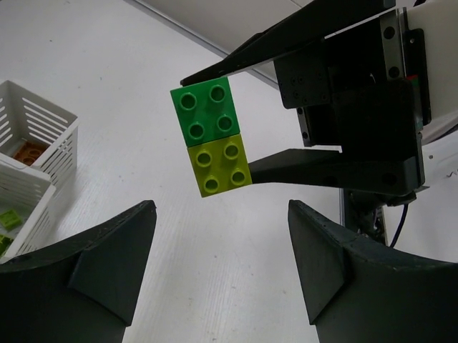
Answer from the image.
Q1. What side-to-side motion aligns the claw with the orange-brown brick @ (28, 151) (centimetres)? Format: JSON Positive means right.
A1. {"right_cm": -24.3}

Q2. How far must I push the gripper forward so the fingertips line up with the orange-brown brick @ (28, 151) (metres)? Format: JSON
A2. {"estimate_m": 0.157}

